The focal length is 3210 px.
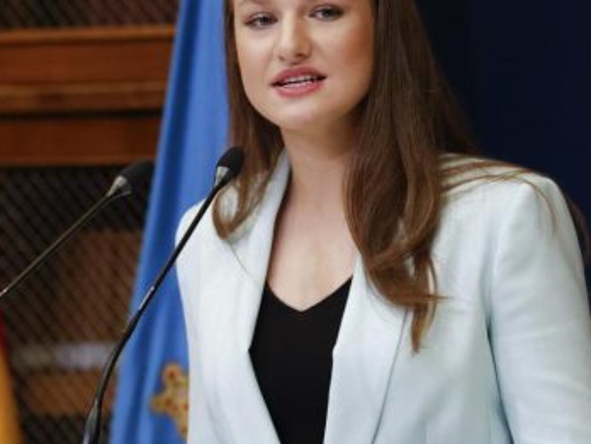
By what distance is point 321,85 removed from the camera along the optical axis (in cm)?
367

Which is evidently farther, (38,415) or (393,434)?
(38,415)

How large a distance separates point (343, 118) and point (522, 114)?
54.2 inches

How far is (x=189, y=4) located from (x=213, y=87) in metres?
0.16

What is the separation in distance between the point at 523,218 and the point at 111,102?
257 cm

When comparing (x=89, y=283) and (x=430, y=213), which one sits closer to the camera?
(x=430, y=213)

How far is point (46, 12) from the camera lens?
6.23m

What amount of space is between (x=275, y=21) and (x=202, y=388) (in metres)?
0.48

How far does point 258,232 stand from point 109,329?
7.29ft

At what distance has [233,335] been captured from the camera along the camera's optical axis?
148 inches

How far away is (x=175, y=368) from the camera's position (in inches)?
213

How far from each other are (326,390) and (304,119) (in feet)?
1.02

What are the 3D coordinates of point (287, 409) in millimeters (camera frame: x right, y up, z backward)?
(-9, -215, -3694)

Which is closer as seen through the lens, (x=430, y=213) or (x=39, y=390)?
(x=430, y=213)

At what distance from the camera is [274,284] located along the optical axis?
3.86 metres

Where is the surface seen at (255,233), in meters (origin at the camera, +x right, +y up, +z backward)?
(-0.05, -0.01, -3.92)

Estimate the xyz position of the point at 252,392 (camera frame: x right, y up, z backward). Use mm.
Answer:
(-49, -194, -3664)

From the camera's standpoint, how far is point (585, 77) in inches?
199

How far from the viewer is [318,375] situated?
12.0ft

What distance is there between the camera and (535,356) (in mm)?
3448

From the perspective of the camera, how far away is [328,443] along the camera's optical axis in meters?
3.57
